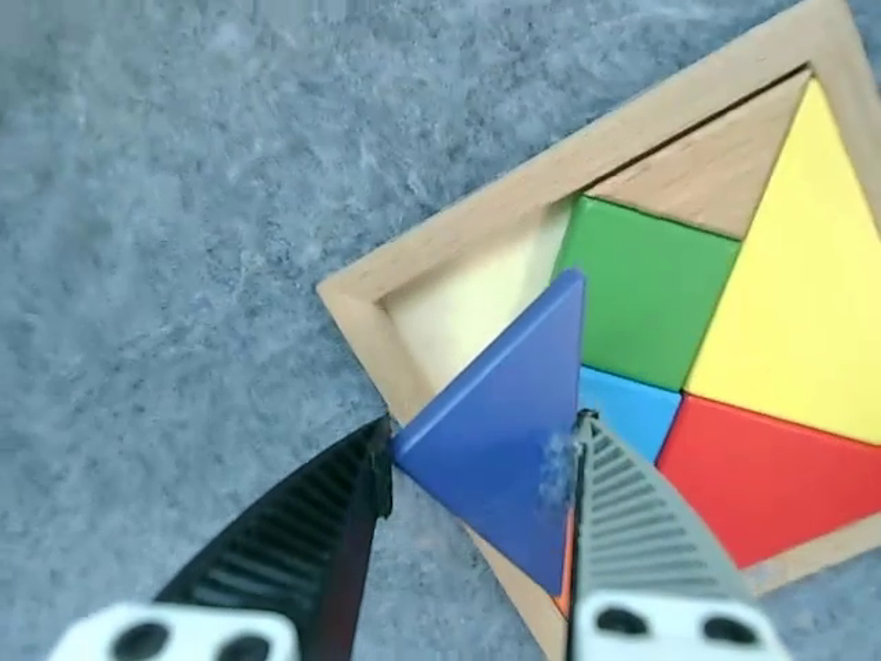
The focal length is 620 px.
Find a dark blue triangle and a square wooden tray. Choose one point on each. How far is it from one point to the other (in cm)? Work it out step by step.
Dark blue triangle: pixel (505, 462), depth ~ 12.4 cm
Square wooden tray: pixel (551, 185), depth ~ 13.1 cm
Gap across the image ~ 5.8 cm
Depth gap = 13.1 - 12.4 = 0.7 cm
Straight-line distance = sqrt(gap across the image**2 + depth gap**2) = sqrt(5.8**2 + 0.7**2) = 5.8 cm
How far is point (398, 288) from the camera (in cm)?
14.5
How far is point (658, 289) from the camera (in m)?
0.134
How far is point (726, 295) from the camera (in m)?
0.134
